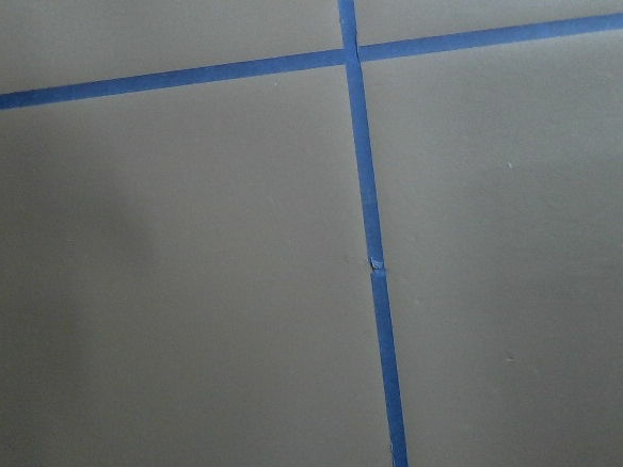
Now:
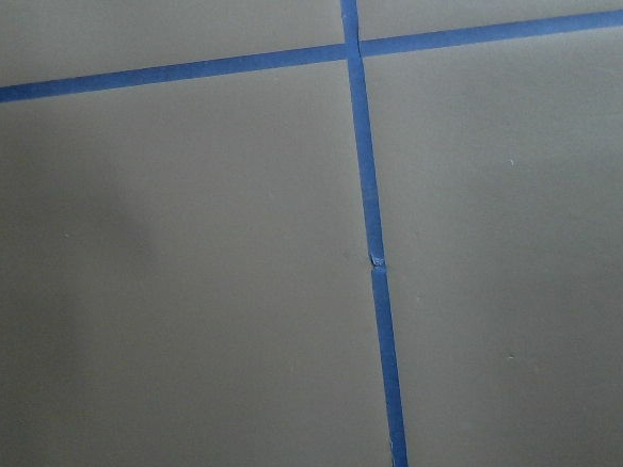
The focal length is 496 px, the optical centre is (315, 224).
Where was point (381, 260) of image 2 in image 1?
[380, 263]
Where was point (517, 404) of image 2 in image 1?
[517, 406]
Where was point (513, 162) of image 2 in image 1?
[511, 165]
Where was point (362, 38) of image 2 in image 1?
[360, 44]
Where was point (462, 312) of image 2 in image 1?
[461, 315]
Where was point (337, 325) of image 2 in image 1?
[337, 328]
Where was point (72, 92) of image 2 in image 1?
[73, 98]
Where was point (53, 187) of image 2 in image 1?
[55, 192]
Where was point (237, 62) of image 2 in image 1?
[236, 67]
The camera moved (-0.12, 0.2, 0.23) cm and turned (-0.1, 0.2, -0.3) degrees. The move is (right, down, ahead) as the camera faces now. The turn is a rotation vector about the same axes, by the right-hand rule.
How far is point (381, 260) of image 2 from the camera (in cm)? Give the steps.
In image 1: (380, 263)
Lens distortion: small
With the camera's turn undone = (380, 263) rotated by (0.1, -0.2, 0.3) degrees = (378, 262)
Parallax in x = 378 - 381 = -3 px, too small to triangulate
Estimated depth: about 31.7 cm
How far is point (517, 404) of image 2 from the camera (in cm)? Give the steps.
In image 1: (517, 406)
Lens distortion: small
With the camera's turn undone = (517, 406) rotated by (0.1, -0.2, 0.3) degrees = (514, 406)
Parallax in x = 514 - 517 = -3 px, too small to triangulate
Estimated depth: about 31.9 cm
